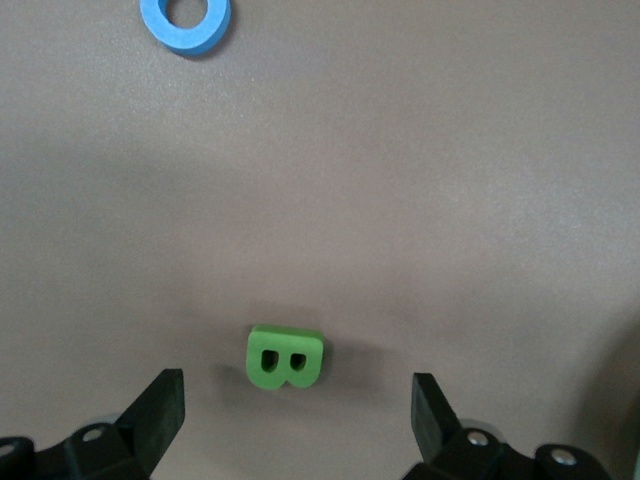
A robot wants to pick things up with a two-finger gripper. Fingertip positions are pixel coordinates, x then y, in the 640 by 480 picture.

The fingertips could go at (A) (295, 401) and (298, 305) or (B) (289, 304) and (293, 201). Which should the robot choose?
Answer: A

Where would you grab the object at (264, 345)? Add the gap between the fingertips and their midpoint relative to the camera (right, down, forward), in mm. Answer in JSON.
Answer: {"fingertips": [[281, 405], [289, 300]], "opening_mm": 46, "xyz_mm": [-16, 46, 161]}

